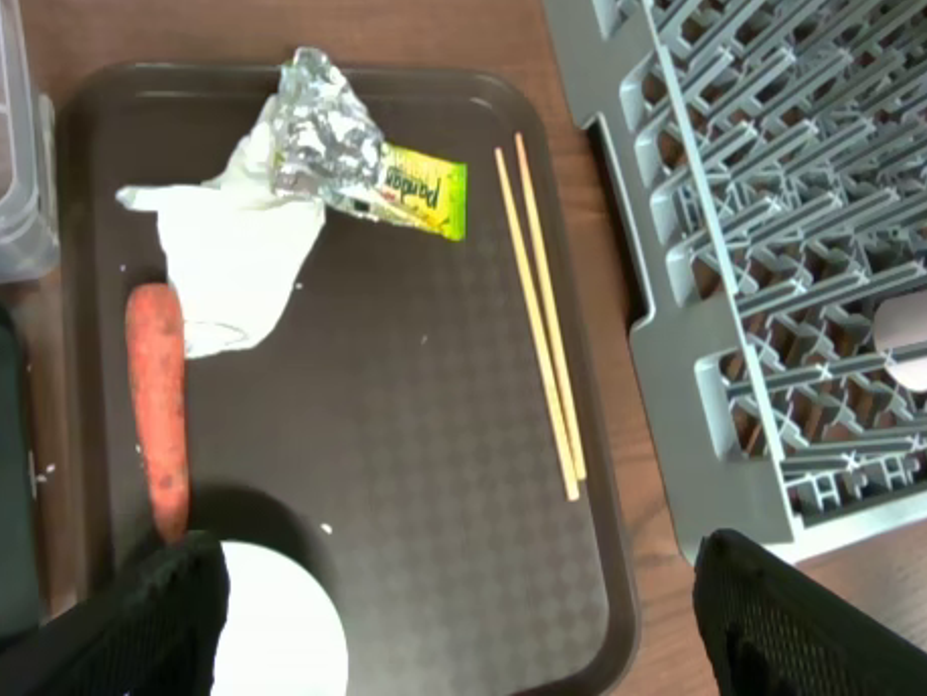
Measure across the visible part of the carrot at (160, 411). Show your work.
Real size ~ 2.4 cm
Opposite edges: (135, 414), (185, 410)
Apparent size = sqrt((185 - 135)**2 + (414 - 410)**2) = 50 px
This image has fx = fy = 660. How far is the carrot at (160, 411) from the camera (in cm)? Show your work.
Depth = focal length * real size / apparent size = 660 * 2.4 / 50 = 31.7 cm
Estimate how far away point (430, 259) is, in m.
0.423
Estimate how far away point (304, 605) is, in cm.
32.0
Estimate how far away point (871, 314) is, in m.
0.501
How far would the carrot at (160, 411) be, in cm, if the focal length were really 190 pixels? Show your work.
Depth = focal length * real size / apparent size = 190 * 2.4 / 50 = 9.1 cm
